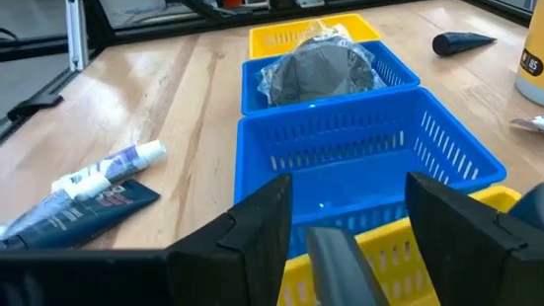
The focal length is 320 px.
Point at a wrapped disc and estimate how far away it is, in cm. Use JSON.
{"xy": [316, 65], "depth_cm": 29.9}
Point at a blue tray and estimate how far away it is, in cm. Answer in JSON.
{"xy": [389, 63], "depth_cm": 31.7}
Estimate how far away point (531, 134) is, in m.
0.288
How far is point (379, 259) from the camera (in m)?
0.154
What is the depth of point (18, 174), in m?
0.310
